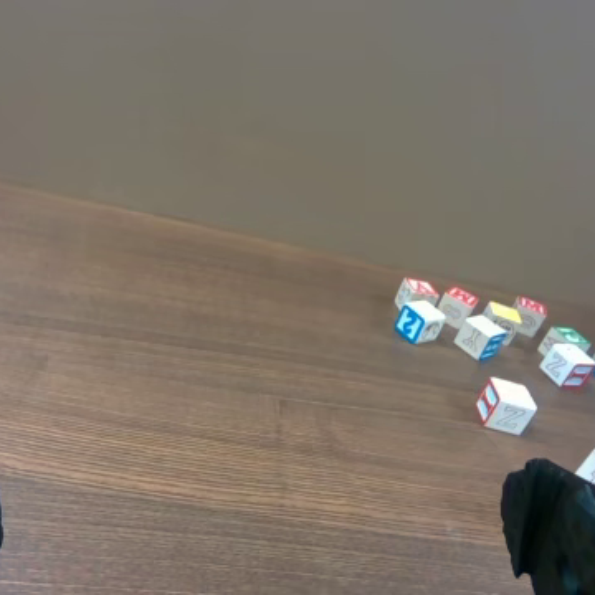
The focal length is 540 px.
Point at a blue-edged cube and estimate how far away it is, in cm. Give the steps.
Location: (418, 323)
Opposite edges: (401, 312), (439, 332)
Span in pixels = sqrt((439 - 401)^2 + (332 - 312)^2) = 43 px
Actual span ≈ 4.0 cm
Depth = focal length * actual span / span in pixels = 540 * 4.0 / 43 = 50.2 cm
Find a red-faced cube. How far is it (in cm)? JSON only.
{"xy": [533, 311], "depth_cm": 57.5}
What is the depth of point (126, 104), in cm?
55.4
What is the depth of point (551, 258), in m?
0.666
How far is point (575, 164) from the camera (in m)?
0.606
